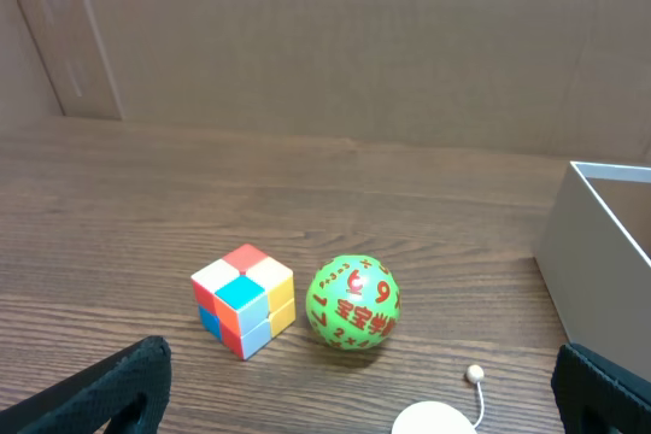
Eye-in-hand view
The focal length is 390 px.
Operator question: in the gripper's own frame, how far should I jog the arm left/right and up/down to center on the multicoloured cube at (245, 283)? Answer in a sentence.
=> The gripper should go 8.0 cm to the left and 8.2 cm down.
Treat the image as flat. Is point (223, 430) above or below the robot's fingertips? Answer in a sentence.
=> Point (223, 430) appears below the robot's fingertips in the image.
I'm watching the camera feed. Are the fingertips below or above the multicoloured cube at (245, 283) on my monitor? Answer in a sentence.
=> In the frame, the fingertips are below the multicoloured cube at (245, 283).
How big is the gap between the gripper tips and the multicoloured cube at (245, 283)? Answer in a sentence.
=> The separation between the fingertips and the multicoloured cube at (245, 283) measures 18.4 cm.
